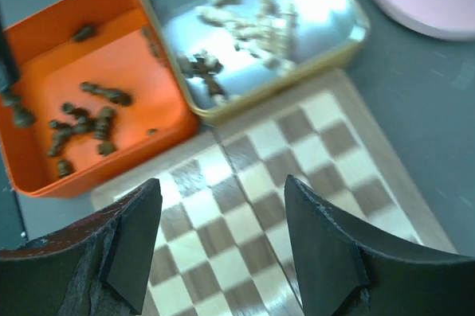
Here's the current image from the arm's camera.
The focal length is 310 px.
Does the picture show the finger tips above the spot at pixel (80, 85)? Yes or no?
no
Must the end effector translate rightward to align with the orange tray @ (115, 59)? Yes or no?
no
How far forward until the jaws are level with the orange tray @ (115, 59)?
23.4 cm
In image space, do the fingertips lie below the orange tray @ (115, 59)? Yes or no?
yes
